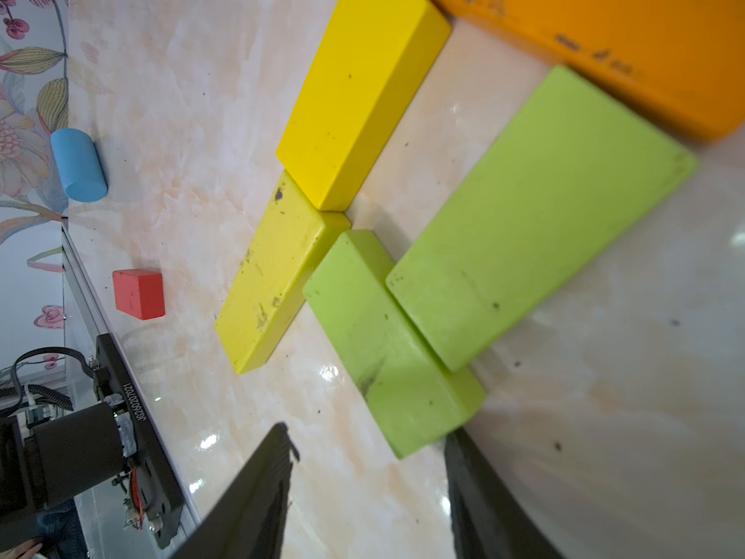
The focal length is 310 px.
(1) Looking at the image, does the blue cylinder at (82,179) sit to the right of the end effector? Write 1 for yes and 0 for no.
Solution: 0
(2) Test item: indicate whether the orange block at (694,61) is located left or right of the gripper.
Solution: right
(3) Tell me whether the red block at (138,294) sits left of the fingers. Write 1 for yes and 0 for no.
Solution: 1
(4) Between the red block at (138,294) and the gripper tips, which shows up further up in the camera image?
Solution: the red block at (138,294)
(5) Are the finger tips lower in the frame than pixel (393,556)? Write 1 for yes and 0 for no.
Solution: 0
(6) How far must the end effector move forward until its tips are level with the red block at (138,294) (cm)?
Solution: 12.5
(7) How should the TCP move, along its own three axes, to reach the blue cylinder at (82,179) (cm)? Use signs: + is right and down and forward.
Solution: -25.2, -3.3, 20.7
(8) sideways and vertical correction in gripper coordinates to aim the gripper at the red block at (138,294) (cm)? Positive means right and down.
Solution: -16.7, 2.5
